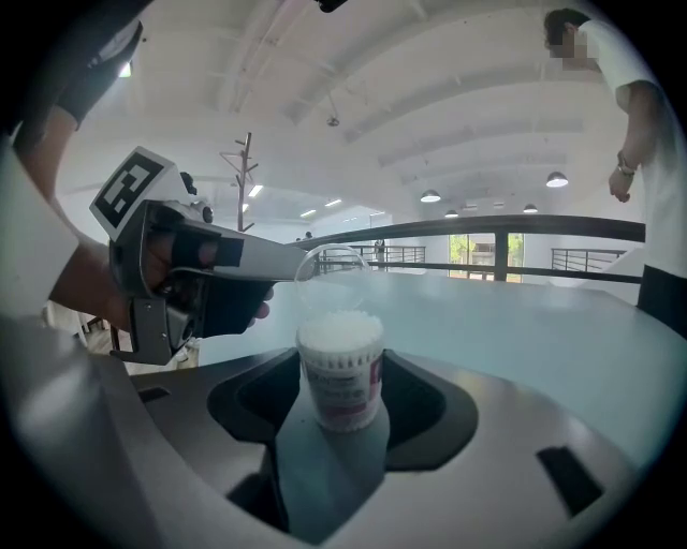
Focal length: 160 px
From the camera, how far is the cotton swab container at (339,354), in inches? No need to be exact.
Approx. 3 in
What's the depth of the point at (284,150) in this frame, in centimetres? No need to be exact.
Approx. 276 cm
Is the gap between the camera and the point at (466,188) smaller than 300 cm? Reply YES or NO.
NO
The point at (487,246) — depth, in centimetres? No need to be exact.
Approx. 471 cm
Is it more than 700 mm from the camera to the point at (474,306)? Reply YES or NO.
NO
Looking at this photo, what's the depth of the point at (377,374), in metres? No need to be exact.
Approx. 0.09 m
